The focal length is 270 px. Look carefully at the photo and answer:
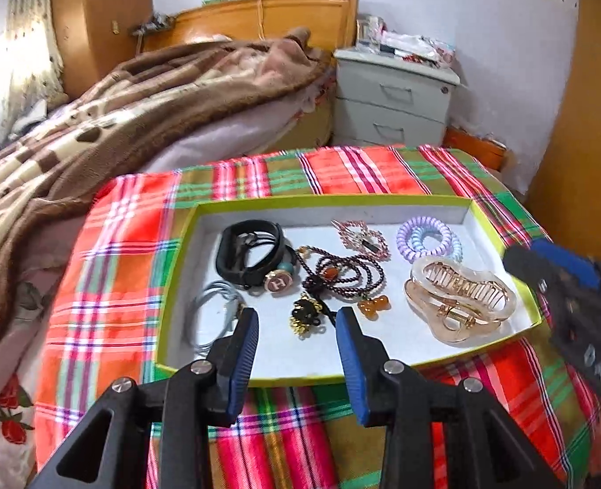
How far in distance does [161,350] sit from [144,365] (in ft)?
0.13

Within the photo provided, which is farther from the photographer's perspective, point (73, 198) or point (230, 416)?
point (73, 198)

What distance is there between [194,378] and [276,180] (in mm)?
259

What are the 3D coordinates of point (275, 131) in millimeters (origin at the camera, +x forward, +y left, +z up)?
(630, 61, 278)

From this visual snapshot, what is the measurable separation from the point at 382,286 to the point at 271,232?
103mm

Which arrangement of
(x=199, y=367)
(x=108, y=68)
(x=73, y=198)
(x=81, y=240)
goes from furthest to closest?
(x=108, y=68) → (x=73, y=198) → (x=81, y=240) → (x=199, y=367)

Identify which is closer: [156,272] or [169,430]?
[169,430]

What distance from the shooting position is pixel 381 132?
0.83 metres

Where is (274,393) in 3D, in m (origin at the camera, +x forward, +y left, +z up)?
(0.153, 0.016, -0.095)

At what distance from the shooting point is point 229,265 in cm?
20.5

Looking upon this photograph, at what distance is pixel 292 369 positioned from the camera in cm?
16.3

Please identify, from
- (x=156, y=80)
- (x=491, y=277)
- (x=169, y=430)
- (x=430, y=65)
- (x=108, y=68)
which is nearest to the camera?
(x=169, y=430)

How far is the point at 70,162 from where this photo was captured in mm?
376

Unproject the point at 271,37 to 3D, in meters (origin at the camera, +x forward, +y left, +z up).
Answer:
(1.042, 0.135, 1.014)

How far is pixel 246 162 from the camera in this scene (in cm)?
33.1

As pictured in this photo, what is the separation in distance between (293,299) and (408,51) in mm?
988

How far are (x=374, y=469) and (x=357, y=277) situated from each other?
14.2 cm

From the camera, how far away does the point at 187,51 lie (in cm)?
95.8

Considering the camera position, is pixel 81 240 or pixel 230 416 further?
pixel 81 240

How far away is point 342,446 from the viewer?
0.13m

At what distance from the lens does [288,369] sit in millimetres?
163

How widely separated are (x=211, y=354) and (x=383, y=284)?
159 millimetres

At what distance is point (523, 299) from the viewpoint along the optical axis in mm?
168
